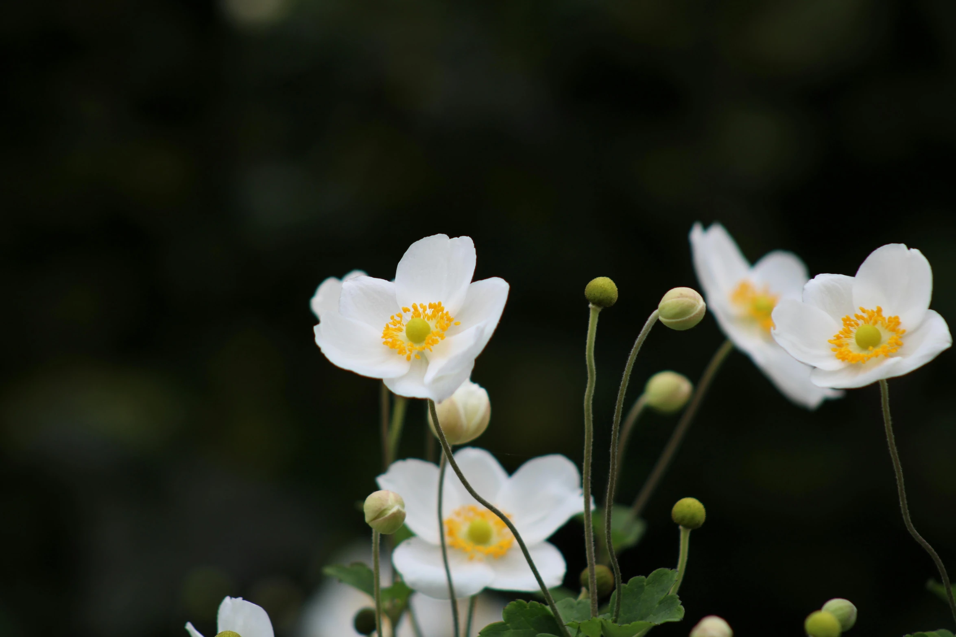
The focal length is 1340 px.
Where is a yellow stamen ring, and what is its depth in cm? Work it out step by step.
Position in the image: (867, 336)
Endpoints: (831, 348), (904, 329)
Size in pixels = √((904 - 831)² + (348 - 329)²) = 75 px
Actual size ≈ 2.4 cm
Distance from the camera = focal length · actual size / size in pixels = 1340 · 2.4 / 75 = 42.9 cm
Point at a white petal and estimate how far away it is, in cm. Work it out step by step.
Position in the image: (433, 574)
Endpoints: (393, 557), (490, 581)
Size in pixels = √((490 - 393)² + (581 - 557)²) = 100 px
Actual size ≈ 3.3 cm
Distance from the camera = focal length · actual size / size in pixels = 1340 · 3.3 / 100 = 44.2 cm
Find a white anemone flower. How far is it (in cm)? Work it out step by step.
Position in the image: (481, 526)
Endpoints: (395, 549), (582, 507)
Size in pixels = √((582 - 395)² + (549 - 507)²) = 192 px
Actual size ≈ 6.7 cm
Distance from the camera = focal length · actual size / size in pixels = 1340 · 6.7 / 192 = 46.8 cm
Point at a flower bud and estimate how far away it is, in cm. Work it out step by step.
Position in the image: (463, 414)
Endpoints: (444, 436), (484, 388)
Size in pixels = √((484 - 444)² + (436 - 388)²) = 62 px
Actual size ≈ 2.0 cm
Distance from the camera = focal length · actual size / size in pixels = 1340 · 2.0 / 62 = 43.2 cm
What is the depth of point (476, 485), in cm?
48.7
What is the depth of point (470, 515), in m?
0.482
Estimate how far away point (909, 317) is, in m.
0.419
